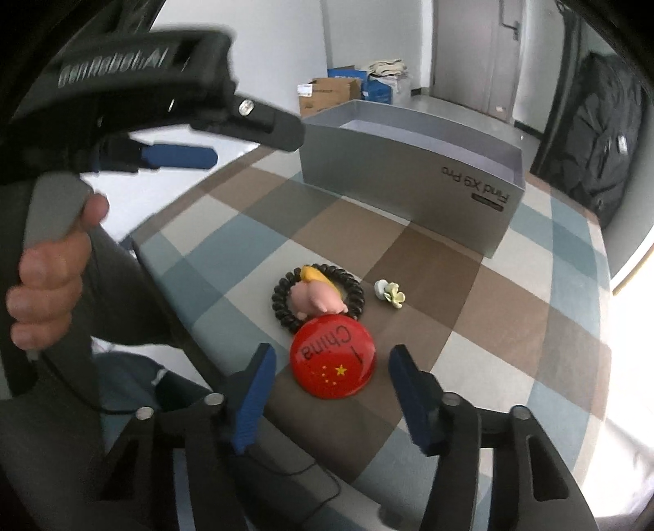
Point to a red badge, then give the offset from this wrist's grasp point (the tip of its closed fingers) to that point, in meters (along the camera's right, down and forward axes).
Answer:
[333,362], offset (-0.001, 0.001, -0.012)

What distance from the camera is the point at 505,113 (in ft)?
4.82

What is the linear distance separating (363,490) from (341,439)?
0.03 metres

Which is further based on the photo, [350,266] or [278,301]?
[350,266]

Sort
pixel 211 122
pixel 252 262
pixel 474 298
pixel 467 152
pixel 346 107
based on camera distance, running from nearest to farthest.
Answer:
pixel 211 122 < pixel 474 298 < pixel 252 262 < pixel 467 152 < pixel 346 107

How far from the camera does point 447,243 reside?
6.73 inches

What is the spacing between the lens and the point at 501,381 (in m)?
0.11

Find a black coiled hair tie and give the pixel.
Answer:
(280,300)

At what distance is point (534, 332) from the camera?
123mm

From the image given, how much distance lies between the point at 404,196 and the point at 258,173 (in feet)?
0.52

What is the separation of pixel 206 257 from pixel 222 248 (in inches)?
0.58

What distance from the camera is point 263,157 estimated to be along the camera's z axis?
0.27 meters

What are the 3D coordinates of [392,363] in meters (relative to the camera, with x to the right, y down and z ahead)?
(0.026, 0.036, 0.108)

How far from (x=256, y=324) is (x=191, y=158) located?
125 mm

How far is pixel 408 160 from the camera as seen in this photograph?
149mm

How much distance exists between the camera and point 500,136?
4.299 ft

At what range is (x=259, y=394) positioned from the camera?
8.7 cm

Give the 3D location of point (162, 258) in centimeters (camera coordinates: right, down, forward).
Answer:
(-14.7, -2.2, 18.0)

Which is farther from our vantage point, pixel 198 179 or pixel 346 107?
pixel 198 179
